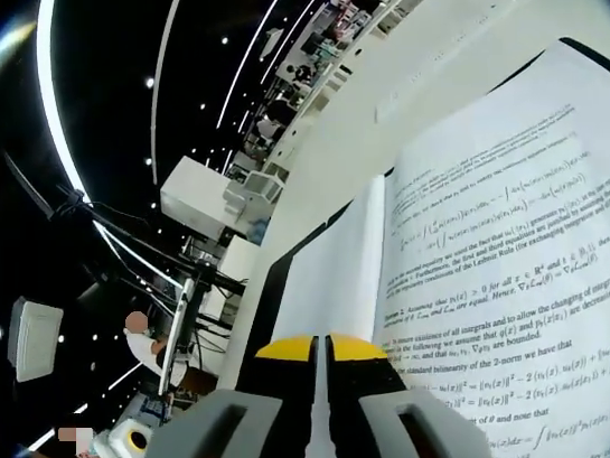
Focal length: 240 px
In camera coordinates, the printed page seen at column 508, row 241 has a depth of 64 mm.
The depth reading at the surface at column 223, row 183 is 4412 mm.
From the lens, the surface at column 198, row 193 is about 4153 mm away.
